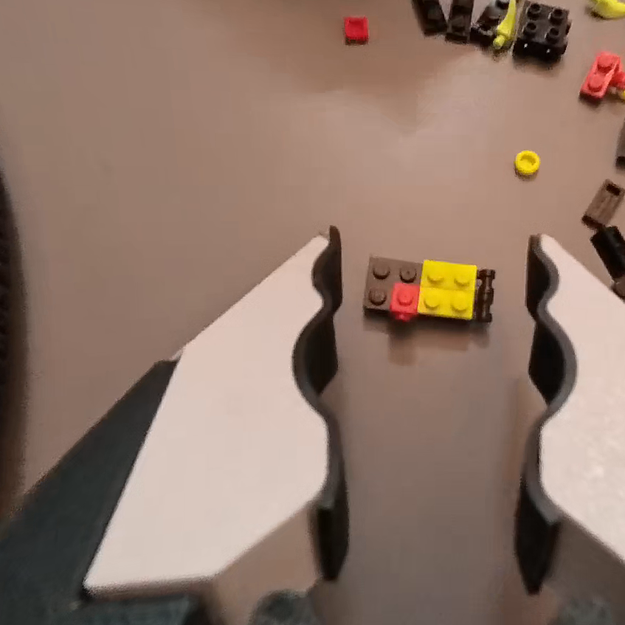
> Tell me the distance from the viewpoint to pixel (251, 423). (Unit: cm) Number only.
8.6
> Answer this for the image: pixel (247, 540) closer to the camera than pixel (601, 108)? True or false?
true
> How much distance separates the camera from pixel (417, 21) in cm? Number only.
20.3
